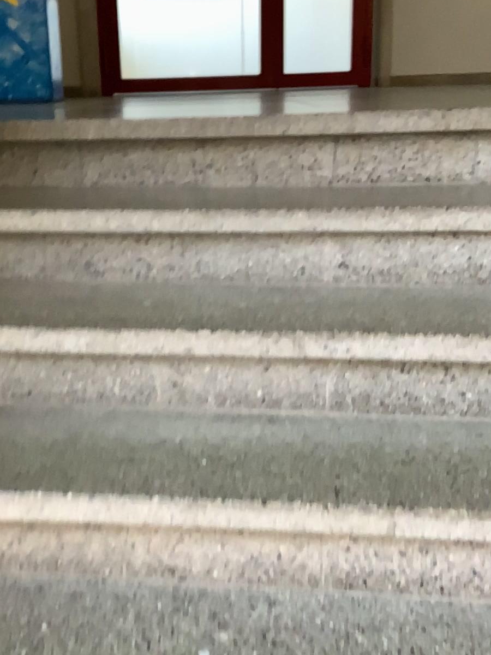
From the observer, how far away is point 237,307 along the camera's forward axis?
5.47ft

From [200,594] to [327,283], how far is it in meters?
0.68

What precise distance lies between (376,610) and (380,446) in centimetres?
27

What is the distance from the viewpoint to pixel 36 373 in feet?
5.24

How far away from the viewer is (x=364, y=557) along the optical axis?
1.32 m

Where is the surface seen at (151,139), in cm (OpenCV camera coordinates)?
(-22, -44, 205)

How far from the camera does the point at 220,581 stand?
52.8 inches

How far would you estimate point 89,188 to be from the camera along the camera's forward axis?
1.92 meters

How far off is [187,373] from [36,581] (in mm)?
440

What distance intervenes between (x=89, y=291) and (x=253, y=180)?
43cm

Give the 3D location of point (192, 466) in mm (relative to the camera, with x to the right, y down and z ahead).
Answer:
(-85, 222, 1390)

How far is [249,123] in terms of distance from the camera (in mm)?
2067

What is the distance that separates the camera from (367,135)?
2.00 meters

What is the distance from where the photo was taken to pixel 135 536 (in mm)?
1348

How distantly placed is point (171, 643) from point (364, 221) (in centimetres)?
90

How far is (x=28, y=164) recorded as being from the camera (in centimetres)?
206

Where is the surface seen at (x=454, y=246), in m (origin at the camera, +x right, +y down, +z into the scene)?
(0.41, -0.16, 1.77)
